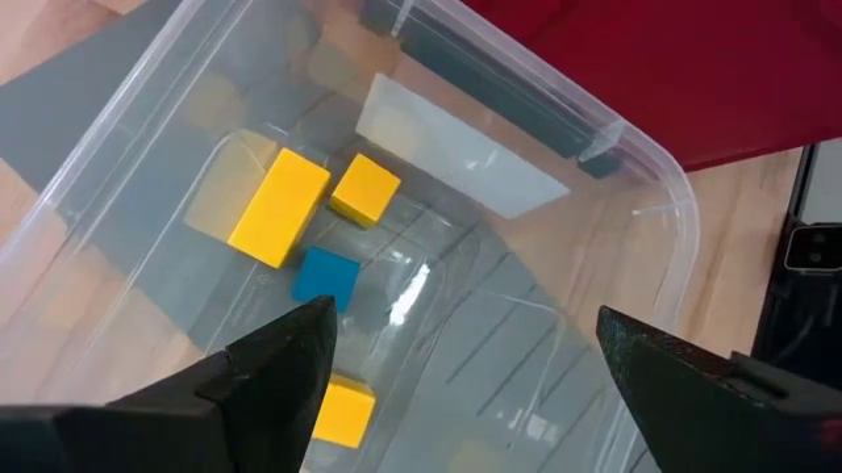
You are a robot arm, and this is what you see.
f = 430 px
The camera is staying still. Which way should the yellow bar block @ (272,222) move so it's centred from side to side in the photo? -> right
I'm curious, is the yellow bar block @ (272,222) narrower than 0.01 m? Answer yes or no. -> no
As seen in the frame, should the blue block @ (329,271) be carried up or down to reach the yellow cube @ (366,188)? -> up
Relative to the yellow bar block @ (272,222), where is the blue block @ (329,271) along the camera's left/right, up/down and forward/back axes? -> right 0.026 m; down 0.028 m; forward 0.023 m
